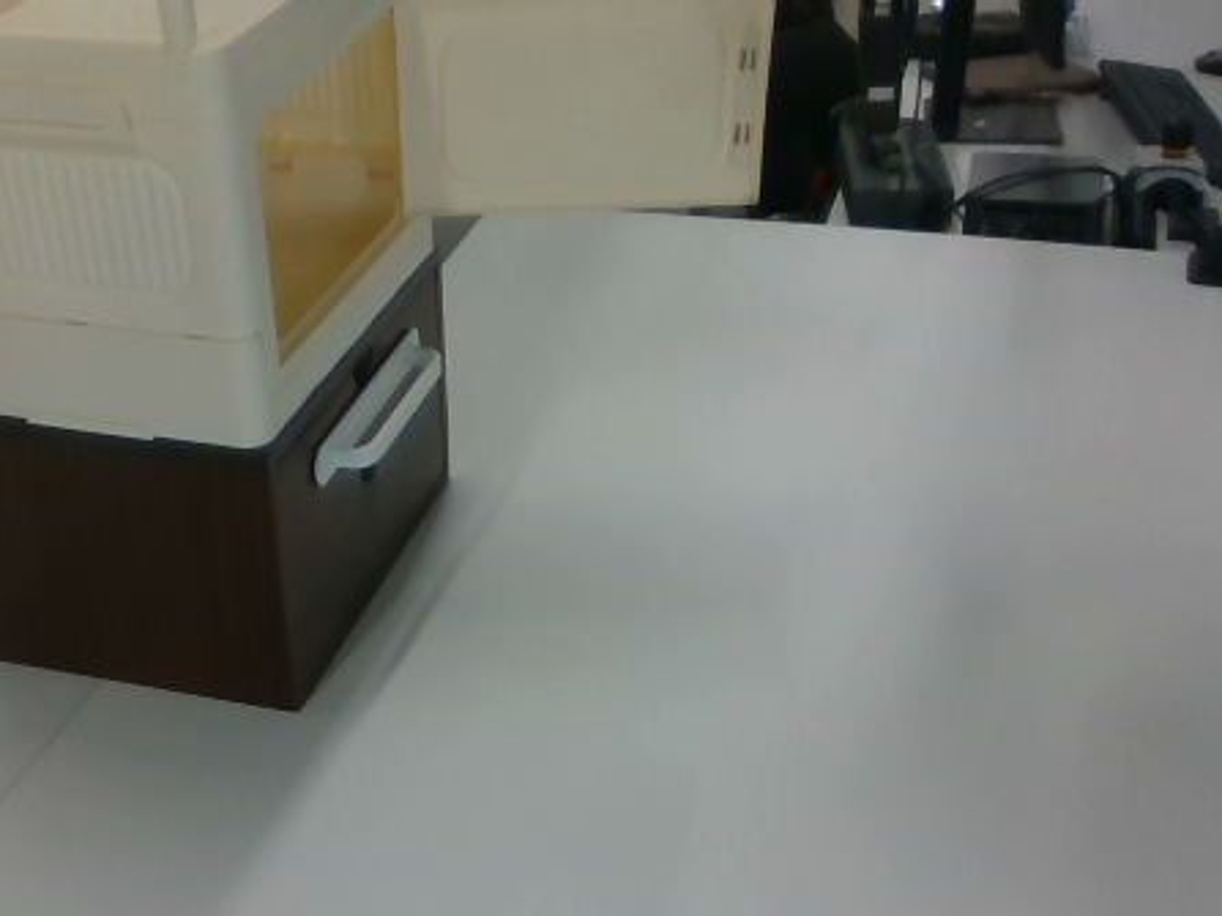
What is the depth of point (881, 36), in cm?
105.0
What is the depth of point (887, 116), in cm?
110.5
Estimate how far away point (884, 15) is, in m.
1.029
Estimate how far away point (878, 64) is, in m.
1.072
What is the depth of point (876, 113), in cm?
110.6
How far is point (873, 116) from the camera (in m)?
1.108
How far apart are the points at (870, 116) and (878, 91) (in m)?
0.020
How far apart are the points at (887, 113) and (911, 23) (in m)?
0.059
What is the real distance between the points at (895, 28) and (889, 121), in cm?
8.2
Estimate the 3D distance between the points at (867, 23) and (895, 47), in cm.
2.8
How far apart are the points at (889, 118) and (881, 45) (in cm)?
6.6
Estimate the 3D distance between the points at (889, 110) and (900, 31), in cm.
7.3
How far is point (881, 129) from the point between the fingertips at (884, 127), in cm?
1.2
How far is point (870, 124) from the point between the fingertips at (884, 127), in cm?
1.5
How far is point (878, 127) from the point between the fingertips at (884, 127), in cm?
1.8
